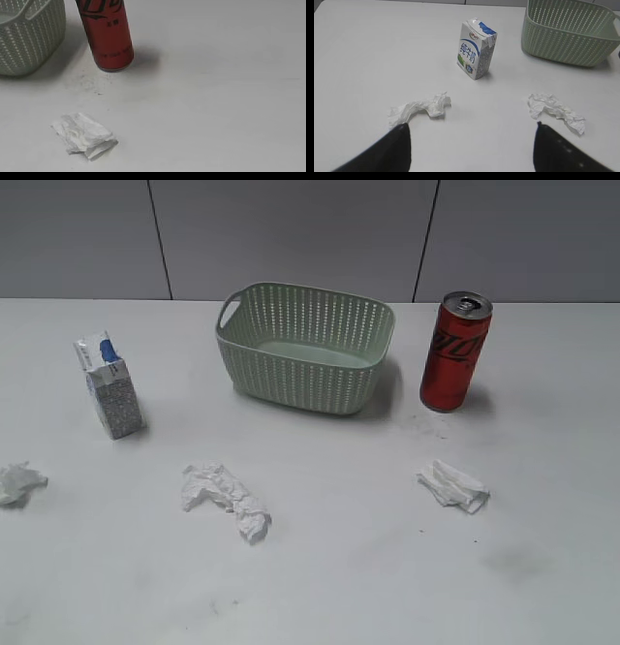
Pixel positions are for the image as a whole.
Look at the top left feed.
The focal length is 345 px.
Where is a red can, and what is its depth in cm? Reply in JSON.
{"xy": [102, 20], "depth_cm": 40.0}
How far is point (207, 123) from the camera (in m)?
0.399
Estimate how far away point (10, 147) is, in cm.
38.5
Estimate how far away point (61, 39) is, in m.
0.480
